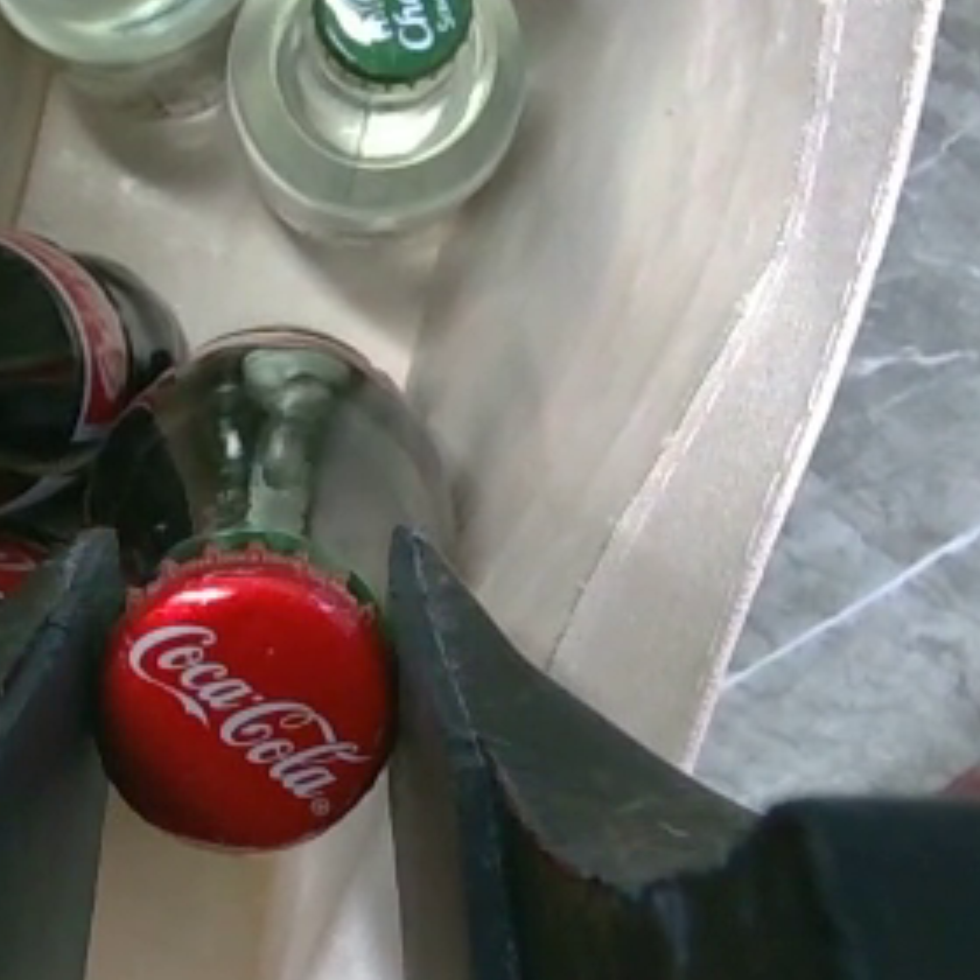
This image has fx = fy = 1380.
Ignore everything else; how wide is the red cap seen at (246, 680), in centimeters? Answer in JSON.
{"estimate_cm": 2.6}

